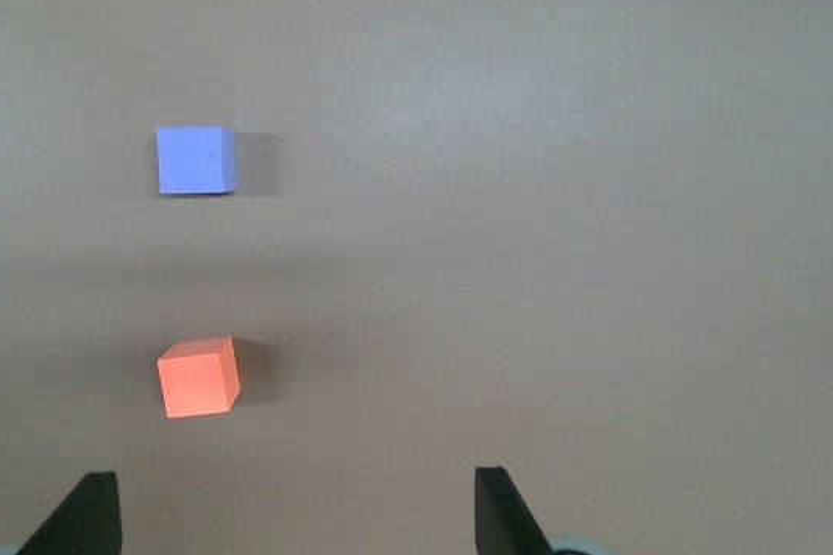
To look directly at the orange block @ <200, 381>, should a person facing the camera head-on turn right or left?
Right.
For the blue block @ <197, 156> to be deleted by the crop, which half of the frame should be trimmed off, right or left?
Left.
Suppose the picture is rotated 180 degrees. Which side of the gripper would the orange block @ <200, 381> then be on, right or left?
Right.
Is the blue block @ <197, 156> closer to the right or left edge of the photo?
Left.
